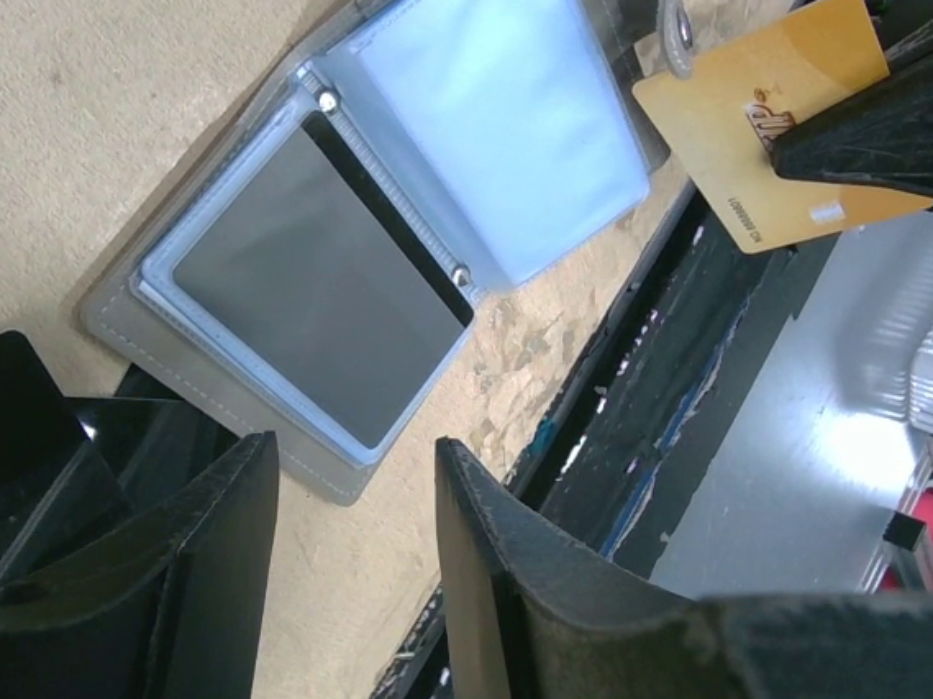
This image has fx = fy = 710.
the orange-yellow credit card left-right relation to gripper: right
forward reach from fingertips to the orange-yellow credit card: 0.085 metres
